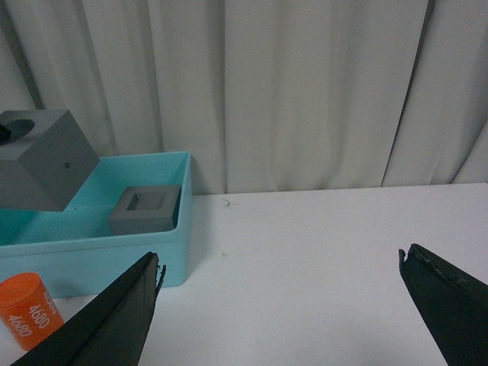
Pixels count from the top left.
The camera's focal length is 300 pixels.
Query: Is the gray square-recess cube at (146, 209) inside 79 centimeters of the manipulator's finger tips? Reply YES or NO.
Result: YES
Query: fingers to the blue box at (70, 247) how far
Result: It's 34 centimeters.
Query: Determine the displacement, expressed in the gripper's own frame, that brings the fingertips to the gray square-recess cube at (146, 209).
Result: Go 16 centimeters left, 19 centimeters down and 30 centimeters forward.
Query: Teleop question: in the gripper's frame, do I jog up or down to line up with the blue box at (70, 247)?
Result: For pointing at the blue box at (70, 247), the required vertical shift in the tool frame is down.
